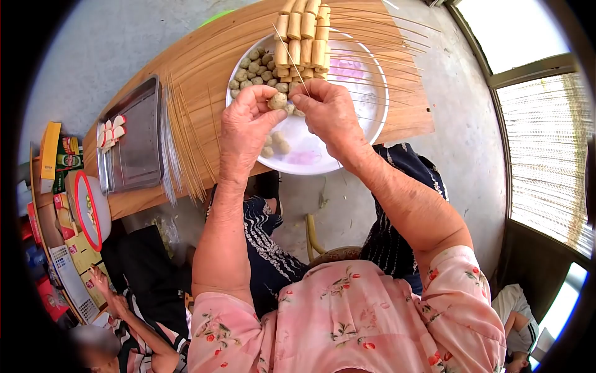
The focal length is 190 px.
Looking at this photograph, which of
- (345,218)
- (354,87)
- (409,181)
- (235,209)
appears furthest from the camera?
(345,218)

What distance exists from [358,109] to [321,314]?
0.395 metres

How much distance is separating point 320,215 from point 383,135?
43.2cm

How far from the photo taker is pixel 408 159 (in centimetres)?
32.8

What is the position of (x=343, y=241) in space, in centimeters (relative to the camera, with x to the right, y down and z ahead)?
(13.8, 24.3, 75.9)

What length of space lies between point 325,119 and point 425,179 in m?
0.196

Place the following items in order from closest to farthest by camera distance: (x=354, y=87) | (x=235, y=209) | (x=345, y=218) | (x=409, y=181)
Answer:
(x=409, y=181) < (x=235, y=209) < (x=354, y=87) < (x=345, y=218)

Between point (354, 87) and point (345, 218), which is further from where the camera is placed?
point (345, 218)

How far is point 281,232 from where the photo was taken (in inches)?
30.19

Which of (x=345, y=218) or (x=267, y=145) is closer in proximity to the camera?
(x=267, y=145)

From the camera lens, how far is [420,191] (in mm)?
210

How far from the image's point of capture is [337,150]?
0.696 ft

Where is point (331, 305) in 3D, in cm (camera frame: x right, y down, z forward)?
(3.6, 19.9, 26.2)

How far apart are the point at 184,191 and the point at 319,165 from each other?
1.194ft

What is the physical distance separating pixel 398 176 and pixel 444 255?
0.124 metres

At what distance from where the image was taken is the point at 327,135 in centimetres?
20.8

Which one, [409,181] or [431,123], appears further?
[431,123]

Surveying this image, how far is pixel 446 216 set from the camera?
0.198 metres

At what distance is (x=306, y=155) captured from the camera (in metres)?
0.417

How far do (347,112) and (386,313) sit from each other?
25.5cm

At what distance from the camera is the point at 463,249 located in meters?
0.175

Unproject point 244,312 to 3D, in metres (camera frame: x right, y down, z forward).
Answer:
(-0.091, 0.182, 0.213)

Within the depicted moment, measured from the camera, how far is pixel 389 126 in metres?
0.394
